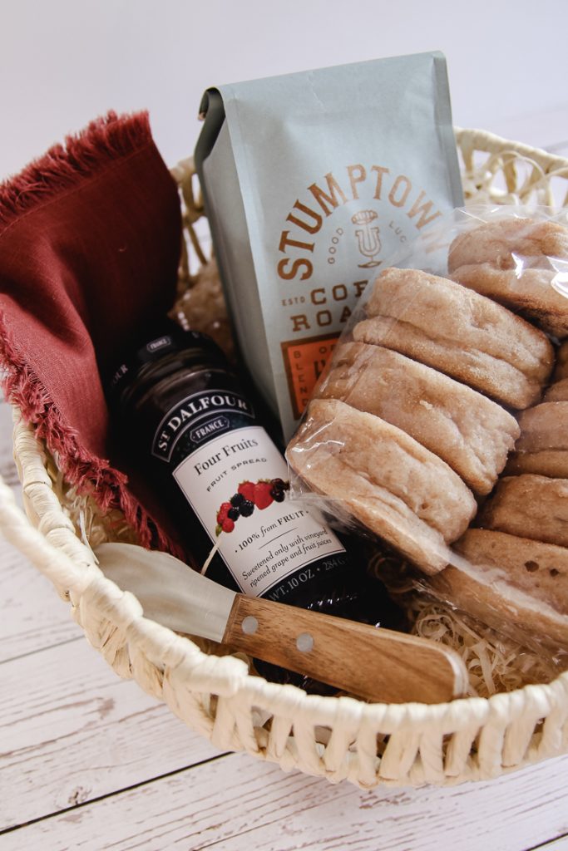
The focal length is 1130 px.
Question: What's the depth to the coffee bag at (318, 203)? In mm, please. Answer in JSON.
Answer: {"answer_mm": 500}

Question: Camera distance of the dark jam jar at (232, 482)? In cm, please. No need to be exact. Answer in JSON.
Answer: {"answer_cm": 46}

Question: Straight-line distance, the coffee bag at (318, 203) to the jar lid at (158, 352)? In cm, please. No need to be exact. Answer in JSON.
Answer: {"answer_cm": 10}

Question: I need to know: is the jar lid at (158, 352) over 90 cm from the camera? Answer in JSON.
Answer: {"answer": false}

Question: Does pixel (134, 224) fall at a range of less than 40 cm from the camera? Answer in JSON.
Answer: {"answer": false}

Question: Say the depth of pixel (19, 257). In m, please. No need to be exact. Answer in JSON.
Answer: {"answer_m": 0.49}

